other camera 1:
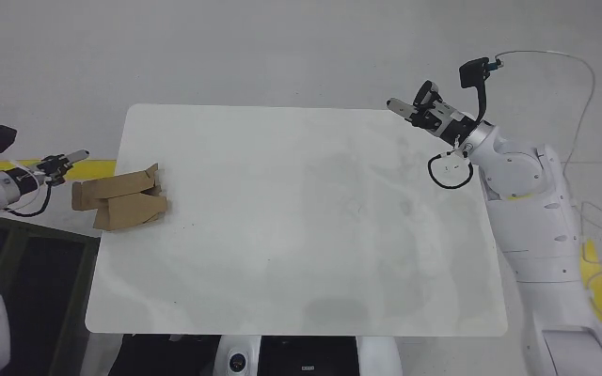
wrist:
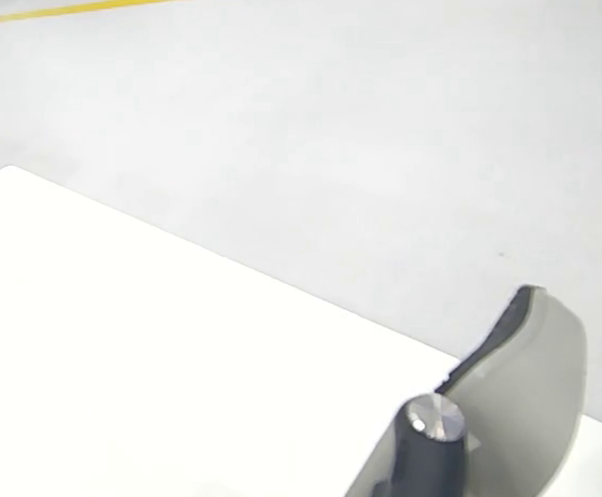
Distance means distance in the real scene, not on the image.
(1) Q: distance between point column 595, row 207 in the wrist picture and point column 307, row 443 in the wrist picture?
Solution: 0.98 metres
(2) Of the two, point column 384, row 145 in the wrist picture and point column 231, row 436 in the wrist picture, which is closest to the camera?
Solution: point column 231, row 436 in the wrist picture
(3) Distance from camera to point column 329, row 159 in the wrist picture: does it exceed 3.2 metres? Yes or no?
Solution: no
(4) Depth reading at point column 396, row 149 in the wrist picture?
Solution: 1.38 metres
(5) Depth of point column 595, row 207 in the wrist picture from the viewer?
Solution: 1.12 metres
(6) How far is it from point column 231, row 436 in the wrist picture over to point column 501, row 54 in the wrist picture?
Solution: 1.41 metres
